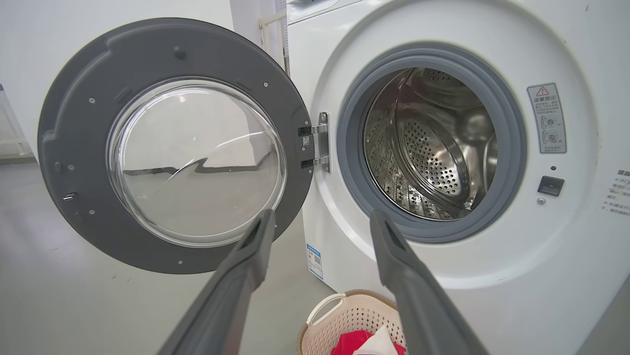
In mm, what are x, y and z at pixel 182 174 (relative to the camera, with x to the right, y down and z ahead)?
(-217, -5, 404)

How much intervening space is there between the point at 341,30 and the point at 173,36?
0.272 m

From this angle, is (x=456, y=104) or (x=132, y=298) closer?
(x=456, y=104)

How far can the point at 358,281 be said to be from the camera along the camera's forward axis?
1.933ft

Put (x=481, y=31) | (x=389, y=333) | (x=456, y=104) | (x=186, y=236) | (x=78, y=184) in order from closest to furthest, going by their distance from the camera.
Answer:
(x=481, y=31) < (x=78, y=184) < (x=186, y=236) < (x=389, y=333) < (x=456, y=104)

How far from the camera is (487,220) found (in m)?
0.345

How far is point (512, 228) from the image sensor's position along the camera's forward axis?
1.067 feet

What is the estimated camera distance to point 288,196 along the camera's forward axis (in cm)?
53.3

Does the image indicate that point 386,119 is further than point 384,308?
Yes

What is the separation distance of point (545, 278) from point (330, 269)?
469 mm

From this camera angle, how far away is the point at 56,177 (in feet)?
1.097

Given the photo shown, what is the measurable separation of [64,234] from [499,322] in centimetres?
114.6

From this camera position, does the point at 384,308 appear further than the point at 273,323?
No

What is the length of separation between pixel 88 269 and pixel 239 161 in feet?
2.400

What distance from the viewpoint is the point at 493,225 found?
344 millimetres

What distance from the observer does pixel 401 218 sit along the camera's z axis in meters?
0.499

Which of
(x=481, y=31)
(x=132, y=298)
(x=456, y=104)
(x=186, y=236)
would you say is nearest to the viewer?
(x=481, y=31)

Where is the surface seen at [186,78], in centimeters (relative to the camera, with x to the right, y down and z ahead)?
(-19.9, -15.7, 38.1)

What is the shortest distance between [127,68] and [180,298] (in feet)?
2.253

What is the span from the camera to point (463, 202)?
2.251ft

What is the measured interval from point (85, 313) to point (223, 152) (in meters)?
0.759

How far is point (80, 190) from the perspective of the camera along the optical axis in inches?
13.82

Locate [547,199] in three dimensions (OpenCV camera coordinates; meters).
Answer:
(0.294, 0.028, 0.286)
